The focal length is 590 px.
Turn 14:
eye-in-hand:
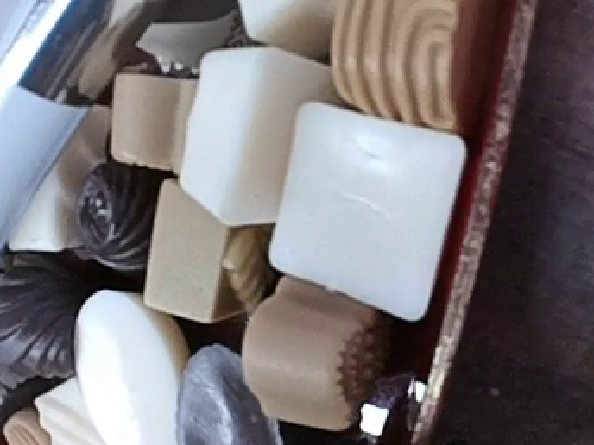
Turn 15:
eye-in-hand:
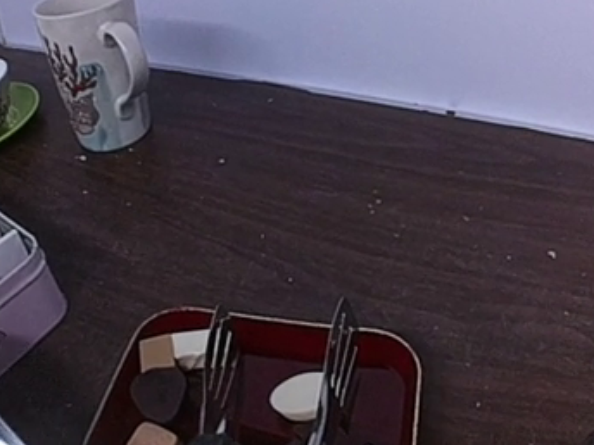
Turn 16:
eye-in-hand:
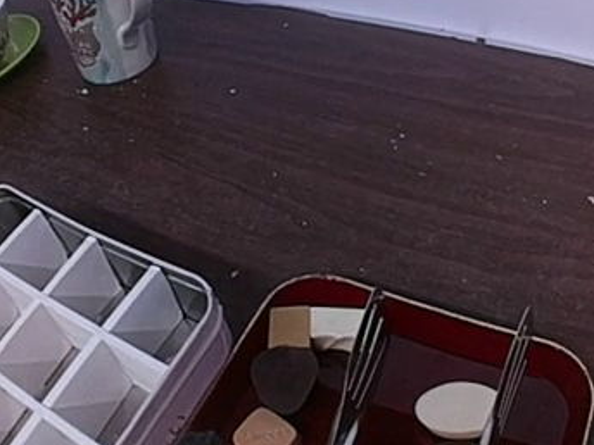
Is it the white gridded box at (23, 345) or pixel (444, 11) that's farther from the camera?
Pixel (444, 11).

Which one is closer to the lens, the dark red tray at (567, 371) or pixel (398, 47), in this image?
The dark red tray at (567, 371).

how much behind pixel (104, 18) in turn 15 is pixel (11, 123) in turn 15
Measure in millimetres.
105 mm.

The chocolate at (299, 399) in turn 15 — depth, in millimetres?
301 mm.

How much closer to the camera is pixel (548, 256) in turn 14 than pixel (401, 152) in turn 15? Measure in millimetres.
401 mm.

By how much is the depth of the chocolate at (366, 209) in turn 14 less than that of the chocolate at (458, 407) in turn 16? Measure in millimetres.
163 mm.

